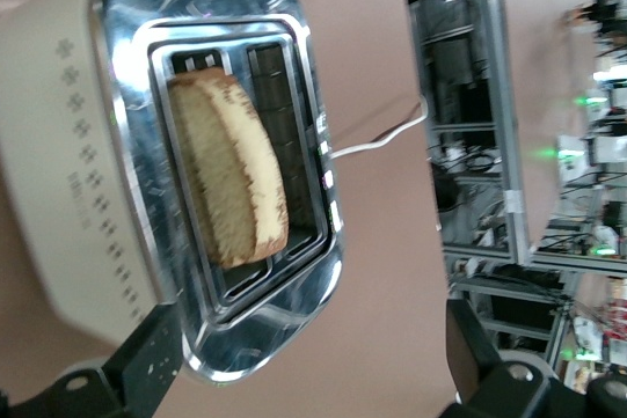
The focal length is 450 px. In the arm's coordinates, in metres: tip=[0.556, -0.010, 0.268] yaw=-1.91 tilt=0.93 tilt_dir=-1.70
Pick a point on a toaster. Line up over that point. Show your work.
Toaster: at (71, 154)
Going straight down, the gripper lands at: (169, 274)
Error right in the picture ≈ -0.027 m
Error up in the picture ≈ 0.059 m
Picture right, in the arm's axes = (cos(yaw), sin(yaw)) = (cos(-1.91), sin(-1.91)) = (-0.333, -0.943)
Picture up, in the arm's axes = (-sin(yaw), cos(yaw)) = (0.943, -0.333)
Move = error right × picture right + error up × picture up = -0.027 × (-0.333, -0.943) + 0.059 × (0.943, -0.333) = (0.065, 0.006) m
New position = tip + move = (0.556, -0.010) + (0.065, 0.006) = (0.621, -0.004) m
Length of the move = √(0.065² + 0.006²) = 0.065 m
Lined up before the move (within 0.02 m)? 0.065 ≥ 0.02, so no
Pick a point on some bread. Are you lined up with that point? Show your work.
Bread: at (228, 169)
Going straight down, the gripper lands at: (169, 274)
Error right in the picture ≈ 0.010 m
Error up in the picture ≈ 0.051 m
Picture right, in the arm's axes = (cos(yaw), sin(yaw)) = (cos(-1.91), sin(-1.91)) = (-0.333, -0.943)
Picture up, in the arm's axes = (-sin(yaw), cos(yaw)) = (0.943, -0.333)
Move = error right × picture right + error up × picture up = 0.010 × (-0.333, -0.943) + 0.051 × (0.943, -0.333) = (0.045, -0.026) m
New position = tip + move = (0.556, -0.010) + (0.045, -0.026) = (0.601, -0.036) m
Length of the move = √(0.045² + (-0.026)²) = 0.052 m
Lined up (within 0.02 m)? 0.052 ≥ 0.02, so no
